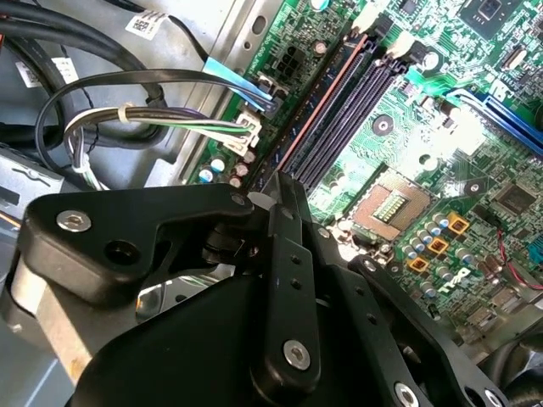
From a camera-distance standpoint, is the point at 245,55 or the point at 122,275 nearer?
the point at 122,275

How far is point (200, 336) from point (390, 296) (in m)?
0.06

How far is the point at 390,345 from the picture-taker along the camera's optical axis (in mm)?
75

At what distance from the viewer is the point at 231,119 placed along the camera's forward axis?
0.19 meters

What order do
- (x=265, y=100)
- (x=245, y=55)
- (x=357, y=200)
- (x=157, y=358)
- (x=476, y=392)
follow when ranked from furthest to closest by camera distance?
(x=357, y=200) → (x=245, y=55) → (x=265, y=100) → (x=476, y=392) → (x=157, y=358)

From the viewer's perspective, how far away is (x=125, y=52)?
0.501 feet

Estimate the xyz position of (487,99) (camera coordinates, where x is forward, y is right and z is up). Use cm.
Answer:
(17.2, 11.2, 5.4)

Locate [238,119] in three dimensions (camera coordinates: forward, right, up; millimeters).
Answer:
(164, -15, 41)

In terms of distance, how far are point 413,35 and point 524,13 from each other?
0.05 meters

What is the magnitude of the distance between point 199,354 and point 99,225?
3.5 cm

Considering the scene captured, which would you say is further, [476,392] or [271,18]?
[271,18]

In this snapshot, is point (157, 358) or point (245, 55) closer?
point (157, 358)

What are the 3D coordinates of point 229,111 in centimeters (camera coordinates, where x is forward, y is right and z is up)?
(18.8, -2.3, 5.1)

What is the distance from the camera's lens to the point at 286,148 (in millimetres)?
162

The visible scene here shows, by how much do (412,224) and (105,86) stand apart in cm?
20.5

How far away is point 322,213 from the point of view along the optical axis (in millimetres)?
216

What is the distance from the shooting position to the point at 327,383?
67 mm

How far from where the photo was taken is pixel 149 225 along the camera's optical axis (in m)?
0.08

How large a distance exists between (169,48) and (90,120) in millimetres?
72

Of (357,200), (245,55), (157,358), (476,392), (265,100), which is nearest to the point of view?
(157,358)

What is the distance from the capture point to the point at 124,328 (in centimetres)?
6.5

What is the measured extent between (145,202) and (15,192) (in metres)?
0.11

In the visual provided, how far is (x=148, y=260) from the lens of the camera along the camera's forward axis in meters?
0.07
